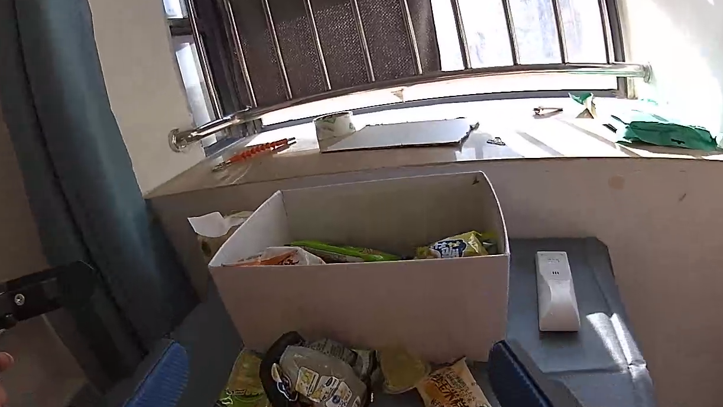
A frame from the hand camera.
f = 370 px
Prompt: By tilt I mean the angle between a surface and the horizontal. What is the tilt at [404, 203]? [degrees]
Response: 86°

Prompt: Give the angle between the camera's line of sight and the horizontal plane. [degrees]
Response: 21°

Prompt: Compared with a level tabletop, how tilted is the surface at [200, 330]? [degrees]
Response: 0°

